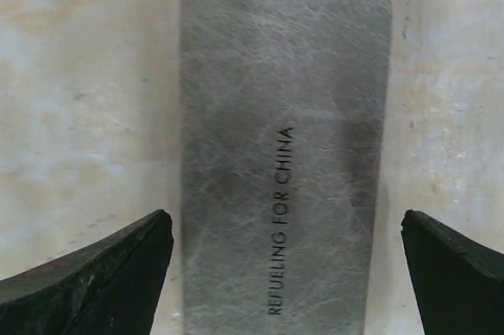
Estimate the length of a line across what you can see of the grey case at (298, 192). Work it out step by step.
Actual size ≈ 6.3 cm
Endpoints: (183, 192), (375, 192)
Size in pixels = 375 - 183 = 192 px
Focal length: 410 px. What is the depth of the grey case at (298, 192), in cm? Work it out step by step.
Depth = focal length * actual size / size in pixels = 410 * 6.3 / 192 = 13.5 cm
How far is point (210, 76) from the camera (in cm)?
12.6
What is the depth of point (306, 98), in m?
0.127
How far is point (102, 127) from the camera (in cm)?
16.4
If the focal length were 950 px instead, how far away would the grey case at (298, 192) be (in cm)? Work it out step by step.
Depth = focal length * actual size / size in pixels = 950 * 6.3 / 192 = 31.2 cm
